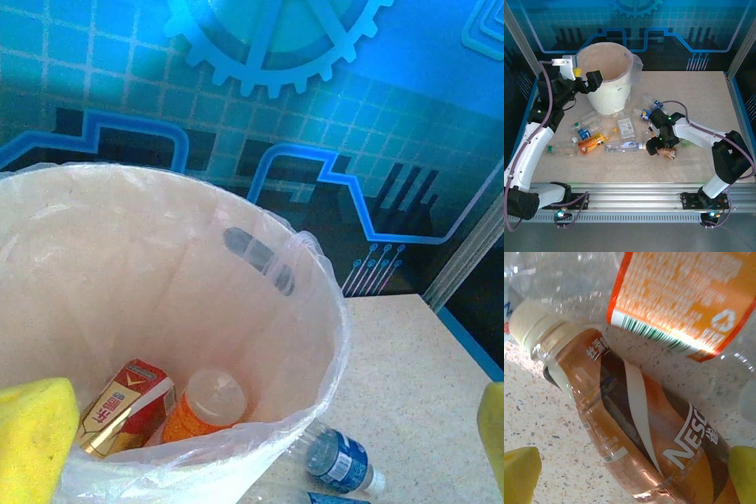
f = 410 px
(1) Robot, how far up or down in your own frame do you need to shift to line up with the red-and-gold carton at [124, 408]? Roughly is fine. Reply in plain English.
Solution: Jog 25 centimetres down.
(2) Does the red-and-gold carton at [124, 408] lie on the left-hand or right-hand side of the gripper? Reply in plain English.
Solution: Easy: left.
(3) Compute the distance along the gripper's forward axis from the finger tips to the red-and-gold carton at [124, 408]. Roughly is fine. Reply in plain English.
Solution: 22 centimetres from the fingertips.
